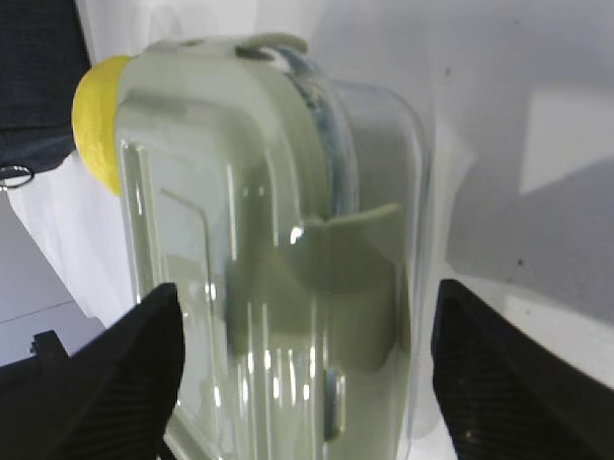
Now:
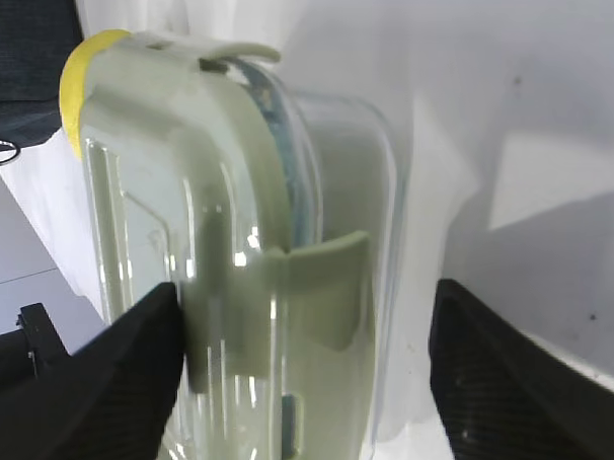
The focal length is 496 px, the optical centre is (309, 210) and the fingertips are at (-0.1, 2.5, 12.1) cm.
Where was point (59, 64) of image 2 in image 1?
[69, 92]
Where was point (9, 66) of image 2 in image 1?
[25, 95]
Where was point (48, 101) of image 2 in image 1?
[61, 127]
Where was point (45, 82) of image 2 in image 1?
[57, 109]
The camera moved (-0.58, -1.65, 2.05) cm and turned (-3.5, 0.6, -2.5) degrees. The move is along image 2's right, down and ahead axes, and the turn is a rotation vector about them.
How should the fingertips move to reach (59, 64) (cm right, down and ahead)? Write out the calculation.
In image 1: (69, 92)
Lens distortion: small
Without the rotation = (69, 92) rotated by (3.5, -0.6, 2.5) degrees = (64, 48)
Shift in y = 48 - 64 = -16 px
Pixels from centre = 48 - 210 = -162 px
Depth = (focal length · move down - pixels from centre · move ahead) / shift = (496 · (-1.65) - (-162) · 2.05) / (-16) = (-818.4 - (-332.1)) / (-16) = -486.3 / (-16) = 30.4 cm
Right of the camera = (x - centre x) · depth / focal length = (59 - 309) · 30.4 / 496 = -15.3 cm
Down from the camera = (y - centre y) · depth / focal length = (64 - 210) · 30.4 / 496 = -8.9 cm
From the fingertips = (right, down, depth) - fingertips = (-15.3, -8.9, 30.4) - (-0.1, 2.5, 12.1) = (-15.2, -11.4, 18.3) cm
Between the fingers? no
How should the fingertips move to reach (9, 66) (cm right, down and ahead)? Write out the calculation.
In image 1: (25, 95)
Lens distortion: small
Without the rotation = (25, 95) rotated by (3.5, -0.6, 2.5) degrees = (19, 49)
Shift in y = 49 - 66 = -17 px
Pixels from centre = 49 - 210 = -161 px
Depth = (focal length · move down - pixels from centre · move ahead) / shift = (496 · (-1.65) - (-161) · 2.05) / (-17) = (-818.4 - (-330.05)) / (-17) = -488.35 / (-17) = 28.7 cm
Right of the camera ≈ -17.2 cm
Down from the camera ≈ -8.3 cm
From the fingertips = (right, down, depth) - fingertips = (-17.2, -8.3, 28.7) - (-0.1, 2.5, 12.1) = (-17.1, -10.8, 16.6) cm
Between the fingers? no
